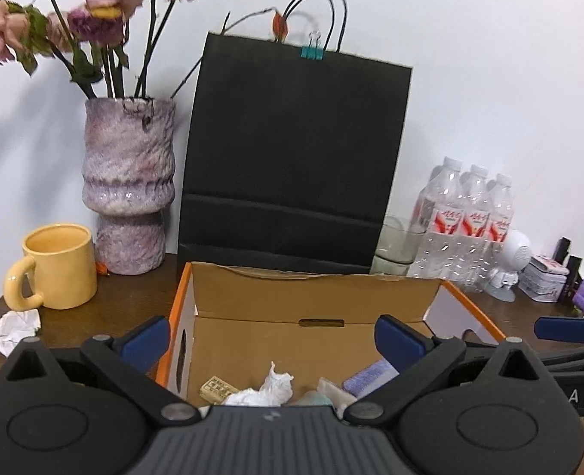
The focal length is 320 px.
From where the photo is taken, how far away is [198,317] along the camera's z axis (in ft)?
1.159

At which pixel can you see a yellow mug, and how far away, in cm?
(55,267), 28.3 cm

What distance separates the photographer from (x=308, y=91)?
347 mm

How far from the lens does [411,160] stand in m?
0.495

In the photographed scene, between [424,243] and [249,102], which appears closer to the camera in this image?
[249,102]

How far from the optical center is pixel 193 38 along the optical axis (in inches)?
15.55

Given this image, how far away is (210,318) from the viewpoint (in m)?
0.356

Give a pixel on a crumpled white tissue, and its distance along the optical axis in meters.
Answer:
[270,387], 0.214 meters

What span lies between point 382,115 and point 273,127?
0.426ft

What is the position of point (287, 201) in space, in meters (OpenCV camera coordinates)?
(-0.005, -0.044, 0.387)

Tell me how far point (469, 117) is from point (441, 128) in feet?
0.214

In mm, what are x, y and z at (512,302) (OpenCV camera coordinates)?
(445, 128, 524)

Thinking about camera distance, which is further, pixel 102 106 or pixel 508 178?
pixel 508 178

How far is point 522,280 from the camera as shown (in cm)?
58.6

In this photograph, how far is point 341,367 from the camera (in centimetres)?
32.0

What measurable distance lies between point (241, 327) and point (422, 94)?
0.440 metres

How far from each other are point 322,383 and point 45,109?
58.6 centimetres

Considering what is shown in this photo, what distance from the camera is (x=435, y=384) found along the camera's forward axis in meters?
0.072

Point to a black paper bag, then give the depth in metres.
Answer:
(296,157), 0.370 metres

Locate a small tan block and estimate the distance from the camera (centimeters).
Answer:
[216,389], 24.7 centimeters

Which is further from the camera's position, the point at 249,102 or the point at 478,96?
the point at 478,96

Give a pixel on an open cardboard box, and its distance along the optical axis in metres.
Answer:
(317, 295), 0.371 metres
